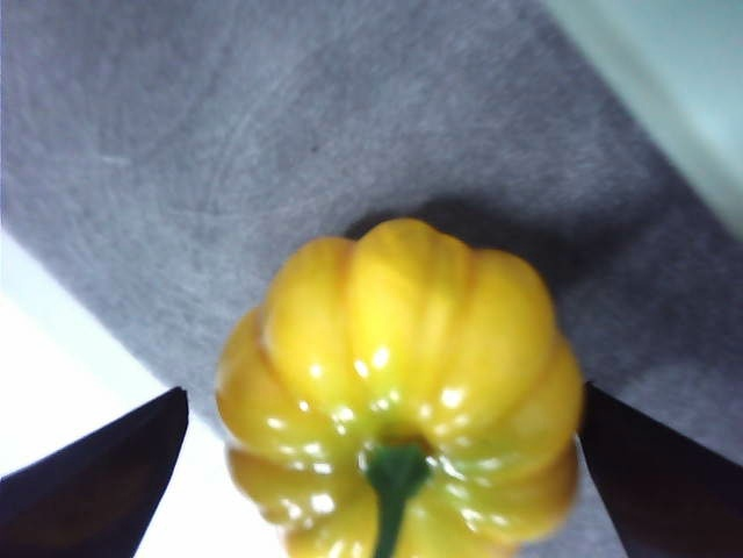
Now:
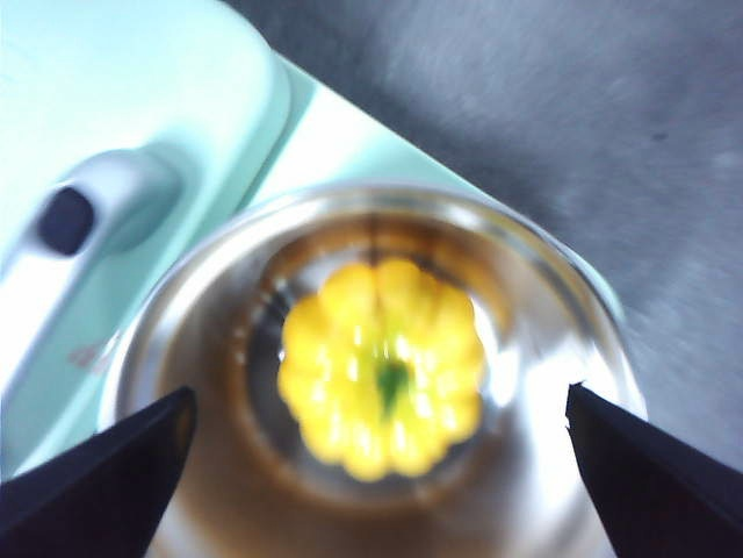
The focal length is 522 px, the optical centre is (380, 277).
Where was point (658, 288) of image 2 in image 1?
out of view
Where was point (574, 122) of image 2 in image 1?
out of view
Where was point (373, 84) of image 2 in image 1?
out of view
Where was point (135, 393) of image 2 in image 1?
out of view
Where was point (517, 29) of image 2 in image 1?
out of view
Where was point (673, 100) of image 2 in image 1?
out of view
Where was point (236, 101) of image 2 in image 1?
out of view
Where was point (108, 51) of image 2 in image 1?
out of view
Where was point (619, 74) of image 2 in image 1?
out of view
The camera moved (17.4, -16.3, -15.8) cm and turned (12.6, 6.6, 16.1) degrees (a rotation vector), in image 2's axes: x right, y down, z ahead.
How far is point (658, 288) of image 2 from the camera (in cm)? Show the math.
Match in image 1: out of view, so can't triangulate
Depth by eye ≈ 29.5 cm
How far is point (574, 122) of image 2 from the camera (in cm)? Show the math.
Match in image 1: out of view, so can't triangulate
Depth by eye ≈ 28.2 cm
